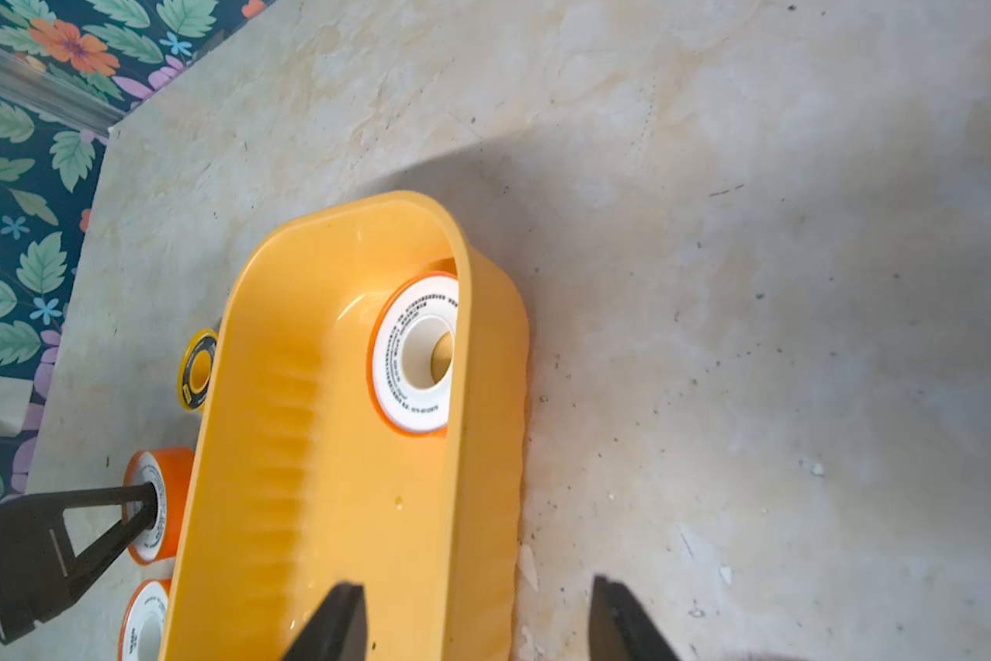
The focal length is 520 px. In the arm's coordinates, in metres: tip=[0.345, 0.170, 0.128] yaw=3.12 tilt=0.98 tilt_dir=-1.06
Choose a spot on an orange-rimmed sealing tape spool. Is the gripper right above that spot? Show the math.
Orange-rimmed sealing tape spool: pixel (161, 467)
Spot straight below the gripper: (664, 566)
Error right in the image ≈ -0.295 m
Error up in the image ≈ 0.038 m
Image right, in the arm's axes = (cos(yaw), sin(yaw)) = (cos(3.12), sin(3.12)) = (-1.000, 0.022)
Image up, in the arm's axes = (-sin(yaw), cos(yaw)) = (-0.022, -1.000)
Move = error right * image right + error up * image up = -0.295 * (-1.000, 0.022) + 0.038 * (-0.022, -1.000) = (0.294, -0.044) m
Target = tip + move = (0.345, 0.170) + (0.294, -0.044) = (0.639, 0.126) m
Distance to move = sqrt(0.294^2 + (-0.044)^2) = 0.297 m
Lined up (within 0.02 m)? 0.297 >= 0.02, so no
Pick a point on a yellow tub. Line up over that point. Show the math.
Yellow tub: pixel (326, 499)
Spot straight below the gripper: (664, 566)
Error right in the image ≈ -0.172 m
Error up in the image ≈ 0.020 m
Image right, in the arm's axes = (cos(yaw), sin(yaw)) = (cos(3.12), sin(3.12)) = (-1.000, 0.022)
Image up, in the arm's axes = (-sin(yaw), cos(yaw)) = (-0.022, -1.000)
Move = error right * image right + error up * image up = -0.172 * (-1.000, 0.022) + 0.020 * (-0.022, -1.000) = (0.172, -0.024) m
Target = tip + move = (0.345, 0.170) + (0.172, -0.024) = (0.517, 0.146) m
Distance to move = sqrt(0.172^2 + (-0.024)^2) = 0.174 m
Lined up before the move (within 0.02 m)? 0.174 >= 0.02, so no
